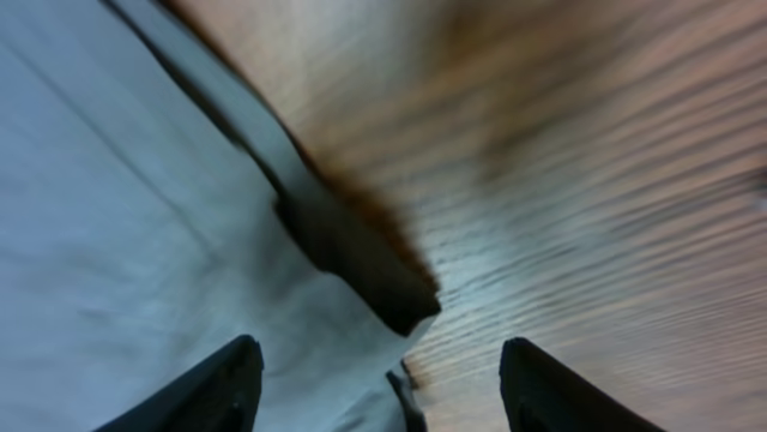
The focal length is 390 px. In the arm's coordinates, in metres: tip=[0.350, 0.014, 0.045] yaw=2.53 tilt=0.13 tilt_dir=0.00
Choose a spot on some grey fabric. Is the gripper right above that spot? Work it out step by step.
Grey fabric: pixel (156, 265)
Spot straight below the gripper: (395, 244)
Gap right in the image: about -0.102 m
Gap up in the image: about -0.023 m
Image right, in the arm's axes = (cos(yaw), sin(yaw)) = (cos(2.53), sin(2.53)) = (-0.819, 0.574)
Image up, in the arm's axes = (-sin(yaw), cos(yaw)) = (-0.574, -0.819)
Move = gap right * image right + gap up * image up = -0.102 * (-0.819, 0.574) + (-0.023) * (-0.574, -0.819) = (0.097, -0.040) m
Target = tip + move = (0.350, 0.014) + (0.097, -0.040) = (0.447, -0.026) m
Length of the move = sqrt(0.097^2 + (-0.040)^2) = 0.105 m
Lined up (within 0.02 m)? 0.105 >= 0.02, so no
